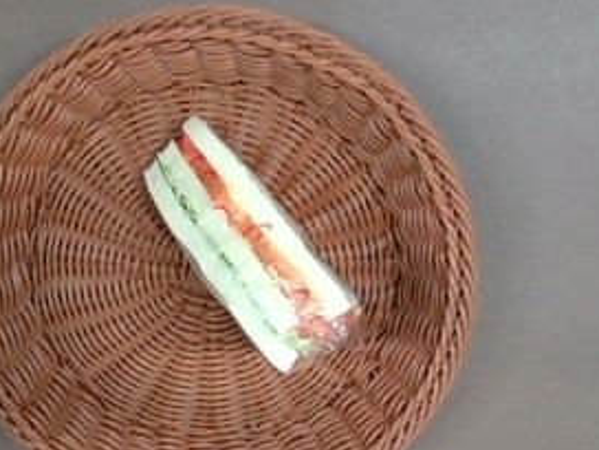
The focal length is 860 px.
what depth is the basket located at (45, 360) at About 505 mm.
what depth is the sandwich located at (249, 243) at About 424 mm.
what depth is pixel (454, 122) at About 513 mm.
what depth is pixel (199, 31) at About 443 mm.
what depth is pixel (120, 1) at About 493 mm.
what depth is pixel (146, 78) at About 474 mm.
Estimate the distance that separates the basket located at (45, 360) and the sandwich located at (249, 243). About 169 mm.
